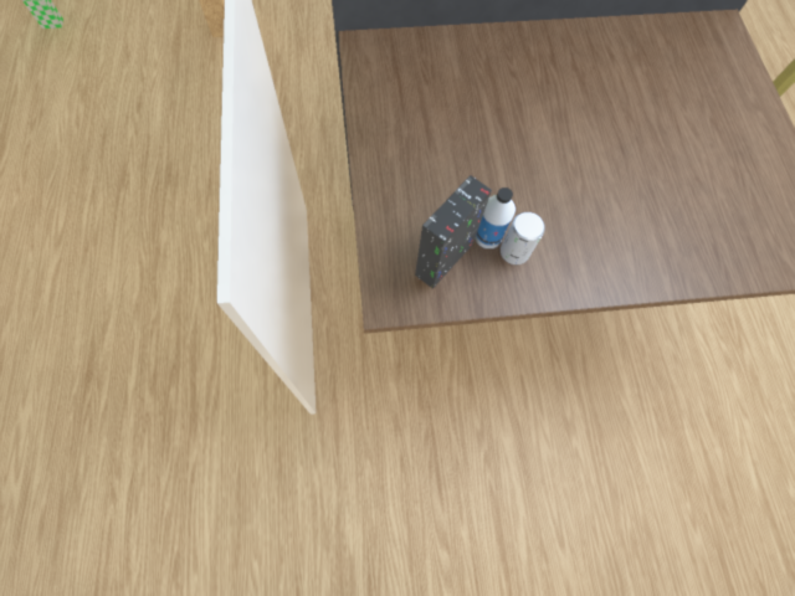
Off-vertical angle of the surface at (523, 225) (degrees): 89
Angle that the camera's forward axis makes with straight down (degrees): 22
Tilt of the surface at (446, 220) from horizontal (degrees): 0
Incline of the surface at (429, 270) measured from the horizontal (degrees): 90
